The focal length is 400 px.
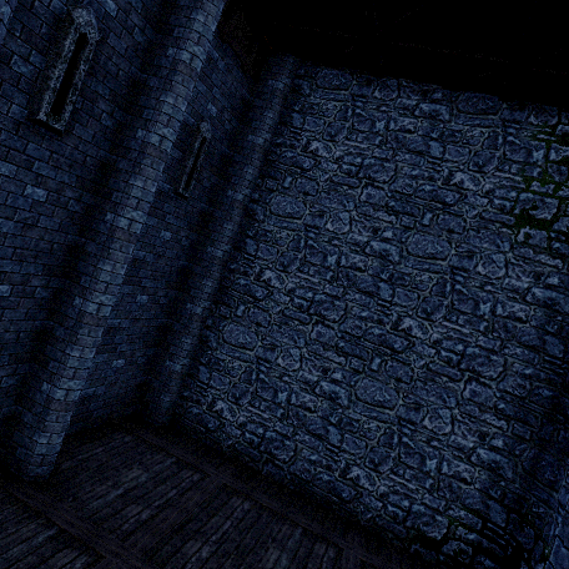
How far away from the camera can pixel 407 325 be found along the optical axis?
879cm

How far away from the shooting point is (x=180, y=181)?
8.70 m

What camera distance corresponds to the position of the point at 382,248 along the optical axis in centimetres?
907

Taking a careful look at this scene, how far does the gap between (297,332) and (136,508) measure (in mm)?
4566

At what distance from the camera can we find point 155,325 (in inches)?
388

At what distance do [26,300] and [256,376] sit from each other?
509 cm

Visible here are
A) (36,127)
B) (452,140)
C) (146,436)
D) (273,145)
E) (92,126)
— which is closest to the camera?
(36,127)

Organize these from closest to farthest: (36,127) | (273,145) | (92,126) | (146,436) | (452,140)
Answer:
(36,127), (92,126), (452,140), (146,436), (273,145)

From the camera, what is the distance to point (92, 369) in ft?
27.8

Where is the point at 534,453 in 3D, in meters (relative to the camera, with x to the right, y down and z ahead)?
(4.93, 3.30, 7.73)

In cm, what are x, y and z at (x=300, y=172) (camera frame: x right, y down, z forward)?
(42, -281, 985)

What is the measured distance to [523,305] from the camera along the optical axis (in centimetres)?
807

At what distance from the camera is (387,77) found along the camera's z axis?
932cm

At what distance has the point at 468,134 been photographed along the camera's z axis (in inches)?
340

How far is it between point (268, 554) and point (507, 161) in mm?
9001

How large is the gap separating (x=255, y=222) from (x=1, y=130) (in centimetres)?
566

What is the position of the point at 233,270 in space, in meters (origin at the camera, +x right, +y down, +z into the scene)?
(-1.25, -0.39, 10.22)

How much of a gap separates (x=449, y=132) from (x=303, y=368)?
252 inches

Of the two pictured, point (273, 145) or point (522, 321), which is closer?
point (522, 321)

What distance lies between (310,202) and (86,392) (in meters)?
6.38

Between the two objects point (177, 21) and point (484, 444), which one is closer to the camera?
point (177, 21)

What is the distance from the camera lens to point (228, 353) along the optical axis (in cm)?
1009

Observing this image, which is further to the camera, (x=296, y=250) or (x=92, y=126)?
(x=296, y=250)
